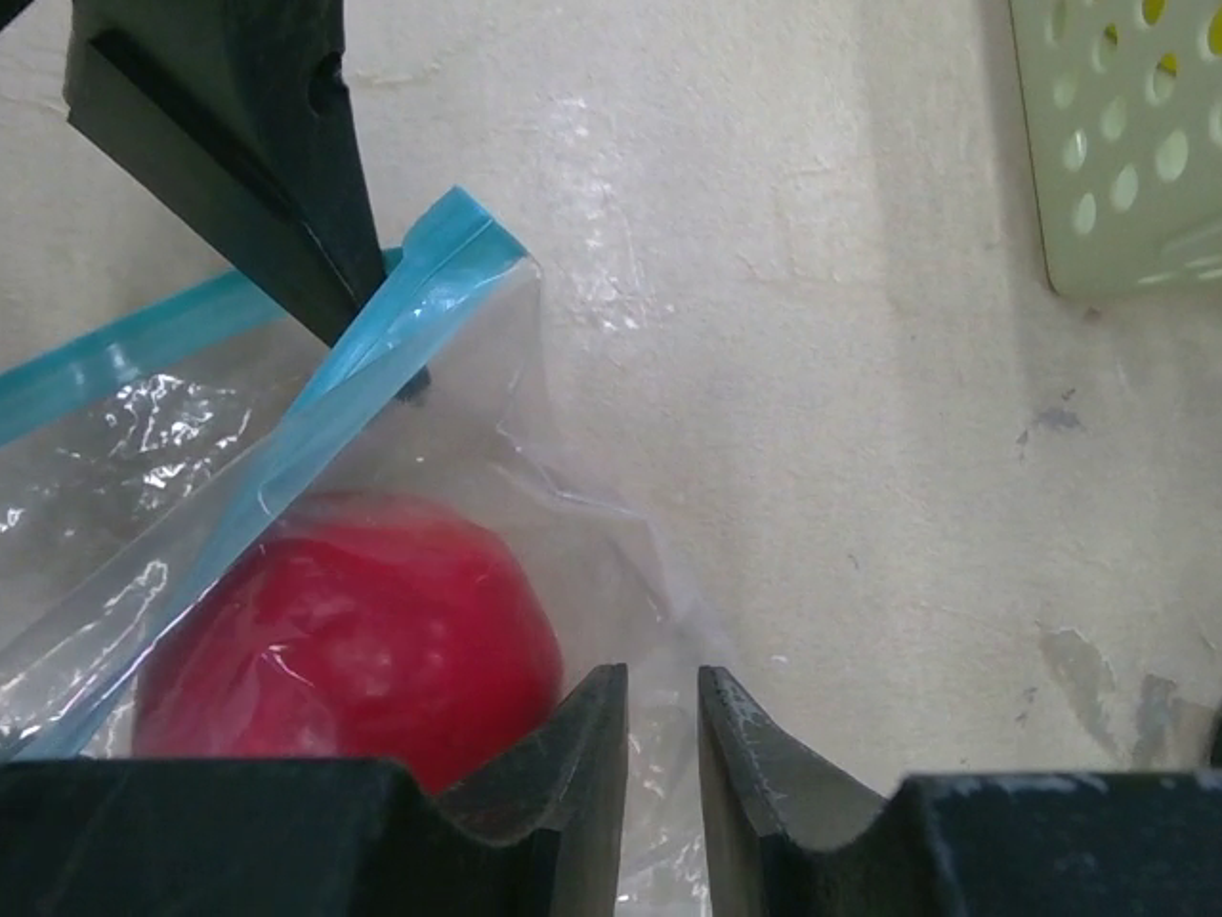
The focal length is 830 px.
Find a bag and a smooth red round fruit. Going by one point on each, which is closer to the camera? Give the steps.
Bag: at (63, 501), depth ≈ 18.6 cm
Smooth red round fruit: at (367, 648), depth ≈ 12.5 cm
Comparison: 12.5 < 18.6
Closer: smooth red round fruit
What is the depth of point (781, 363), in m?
0.202
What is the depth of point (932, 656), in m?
0.202
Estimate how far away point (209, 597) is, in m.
0.131
